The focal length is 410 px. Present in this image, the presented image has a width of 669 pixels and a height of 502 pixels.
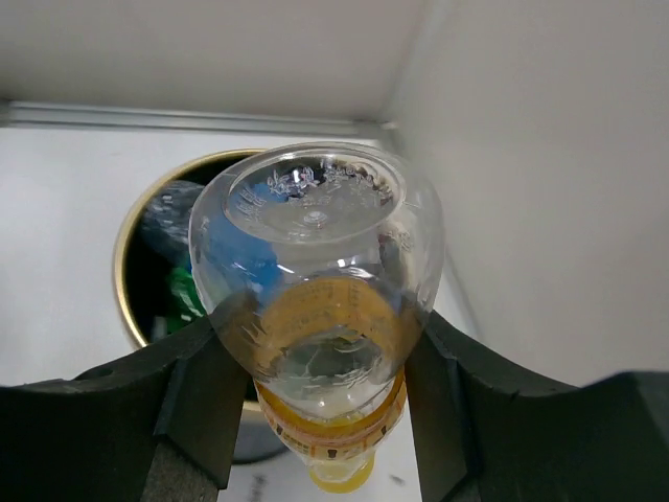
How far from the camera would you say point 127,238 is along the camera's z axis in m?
0.284

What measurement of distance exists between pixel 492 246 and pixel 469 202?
0.288 feet

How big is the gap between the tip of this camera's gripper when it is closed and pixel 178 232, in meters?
0.209

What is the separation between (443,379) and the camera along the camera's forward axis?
0.273ft

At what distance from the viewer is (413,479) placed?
50.2 centimetres

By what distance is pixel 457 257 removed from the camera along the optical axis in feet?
2.297

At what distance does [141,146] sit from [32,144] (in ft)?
0.477

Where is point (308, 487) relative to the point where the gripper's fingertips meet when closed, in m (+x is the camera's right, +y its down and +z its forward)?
(-0.034, 0.255, 0.316)

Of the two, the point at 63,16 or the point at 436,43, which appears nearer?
the point at 63,16

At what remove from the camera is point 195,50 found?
0.659 meters

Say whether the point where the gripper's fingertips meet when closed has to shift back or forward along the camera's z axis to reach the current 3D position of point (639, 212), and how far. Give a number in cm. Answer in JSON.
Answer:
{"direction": "forward", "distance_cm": 26.3}

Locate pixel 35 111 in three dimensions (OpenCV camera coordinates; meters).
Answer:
(-0.491, -0.217, 0.645)

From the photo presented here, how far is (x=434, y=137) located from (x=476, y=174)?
0.139m

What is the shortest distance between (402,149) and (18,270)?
0.665 metres

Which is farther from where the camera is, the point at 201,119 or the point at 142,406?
the point at 201,119

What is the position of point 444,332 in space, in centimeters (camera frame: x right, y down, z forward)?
(2.5, 2.1, 10.2)

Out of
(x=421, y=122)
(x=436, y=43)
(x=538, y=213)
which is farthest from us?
(x=421, y=122)

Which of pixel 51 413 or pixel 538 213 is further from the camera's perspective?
pixel 538 213

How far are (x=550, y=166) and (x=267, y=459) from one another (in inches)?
19.27

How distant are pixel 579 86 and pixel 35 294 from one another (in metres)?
0.689

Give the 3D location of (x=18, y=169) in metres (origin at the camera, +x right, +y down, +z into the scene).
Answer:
(-0.455, -0.109, 0.567)

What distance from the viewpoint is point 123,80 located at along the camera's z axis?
67.2 cm

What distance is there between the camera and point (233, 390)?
0.379 feet

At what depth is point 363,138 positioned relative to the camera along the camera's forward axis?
2.701ft

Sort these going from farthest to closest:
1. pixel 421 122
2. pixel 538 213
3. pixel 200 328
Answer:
pixel 421 122 > pixel 538 213 > pixel 200 328

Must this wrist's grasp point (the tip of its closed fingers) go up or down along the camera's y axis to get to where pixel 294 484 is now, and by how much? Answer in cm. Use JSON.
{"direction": "down", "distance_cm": 25.0}

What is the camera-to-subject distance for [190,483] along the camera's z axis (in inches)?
3.38
